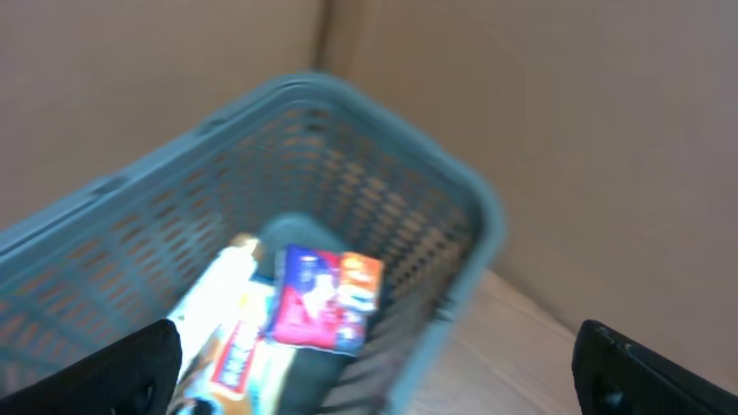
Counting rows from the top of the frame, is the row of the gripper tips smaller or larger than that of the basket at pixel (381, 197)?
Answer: larger
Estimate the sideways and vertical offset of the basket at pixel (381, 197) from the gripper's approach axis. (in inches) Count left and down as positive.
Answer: (-0.5, 5.2)
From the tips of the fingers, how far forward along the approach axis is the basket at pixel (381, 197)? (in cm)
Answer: 38.0
